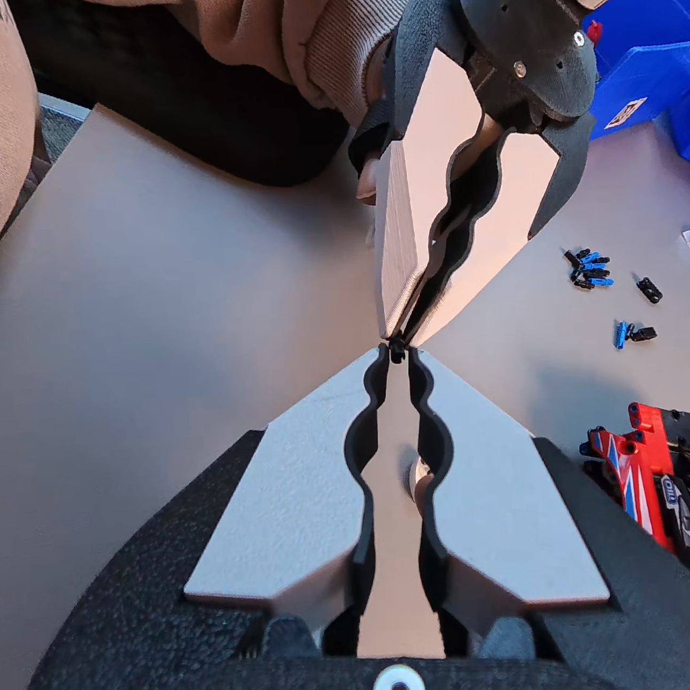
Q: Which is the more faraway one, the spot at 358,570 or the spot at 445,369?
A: the spot at 445,369
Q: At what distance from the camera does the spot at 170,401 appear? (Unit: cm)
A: 20.3 cm
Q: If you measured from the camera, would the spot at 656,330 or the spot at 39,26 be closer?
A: the spot at 39,26
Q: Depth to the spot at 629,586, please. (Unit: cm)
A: 5.6 cm
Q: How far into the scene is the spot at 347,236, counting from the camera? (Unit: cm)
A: 27.9 cm
